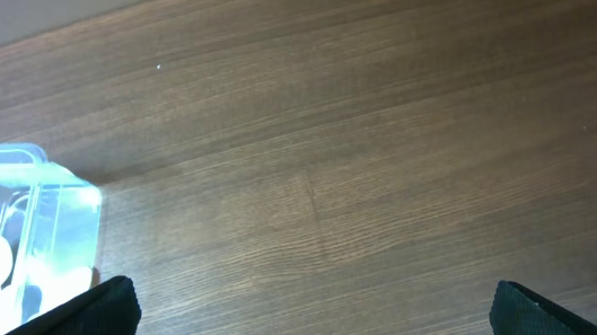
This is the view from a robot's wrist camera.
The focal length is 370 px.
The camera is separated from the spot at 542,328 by 7 cm.
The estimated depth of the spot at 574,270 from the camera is 32 cm.
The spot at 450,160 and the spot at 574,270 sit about 15 cm from each other.
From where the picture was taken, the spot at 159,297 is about 36 cm away.
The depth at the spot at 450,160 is 37 cm.
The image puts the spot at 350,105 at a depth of 40 cm.
